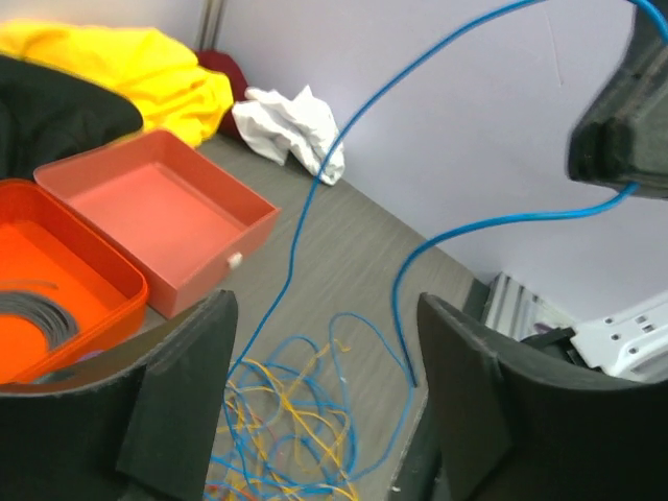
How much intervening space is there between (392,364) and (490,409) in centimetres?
44.5

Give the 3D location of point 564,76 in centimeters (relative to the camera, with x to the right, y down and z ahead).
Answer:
(32.2, -24.7, 57.0)

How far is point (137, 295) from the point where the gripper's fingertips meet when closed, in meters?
0.283

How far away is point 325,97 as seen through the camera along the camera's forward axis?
75.5 centimetres

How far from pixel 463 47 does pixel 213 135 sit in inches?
16.51

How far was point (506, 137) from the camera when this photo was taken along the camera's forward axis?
25.25 inches

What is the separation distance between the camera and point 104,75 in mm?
565

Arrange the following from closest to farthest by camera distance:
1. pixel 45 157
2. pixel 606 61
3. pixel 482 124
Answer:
pixel 45 157
pixel 606 61
pixel 482 124

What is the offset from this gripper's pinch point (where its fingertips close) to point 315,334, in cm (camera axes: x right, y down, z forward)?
(-2.0, 8.0, 34.4)

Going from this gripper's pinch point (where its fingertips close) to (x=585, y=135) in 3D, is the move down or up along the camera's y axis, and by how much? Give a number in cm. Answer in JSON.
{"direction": "up", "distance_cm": 4.6}

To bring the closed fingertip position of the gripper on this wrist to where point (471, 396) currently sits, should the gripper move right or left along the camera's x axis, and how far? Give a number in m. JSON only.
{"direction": "right", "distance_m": 0.033}

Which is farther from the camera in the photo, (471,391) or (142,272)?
(142,272)

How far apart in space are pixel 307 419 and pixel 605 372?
0.295 m

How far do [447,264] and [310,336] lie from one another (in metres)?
0.323

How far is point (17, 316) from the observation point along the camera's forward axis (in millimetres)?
368

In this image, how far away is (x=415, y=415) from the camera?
47.2 centimetres

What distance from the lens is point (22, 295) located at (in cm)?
37.6

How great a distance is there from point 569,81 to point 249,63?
55.8 centimetres

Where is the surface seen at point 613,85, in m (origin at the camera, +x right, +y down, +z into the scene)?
(0.071, -0.043, 0.104)

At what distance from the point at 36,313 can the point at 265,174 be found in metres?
0.385

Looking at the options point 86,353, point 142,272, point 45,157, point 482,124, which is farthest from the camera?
point 482,124

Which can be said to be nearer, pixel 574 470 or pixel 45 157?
pixel 574 470

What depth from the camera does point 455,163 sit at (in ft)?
2.289

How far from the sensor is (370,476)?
0.402 metres

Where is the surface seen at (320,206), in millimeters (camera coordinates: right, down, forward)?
(-23, -76, 673)

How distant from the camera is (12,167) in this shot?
414 mm

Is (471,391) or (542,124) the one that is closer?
(471,391)
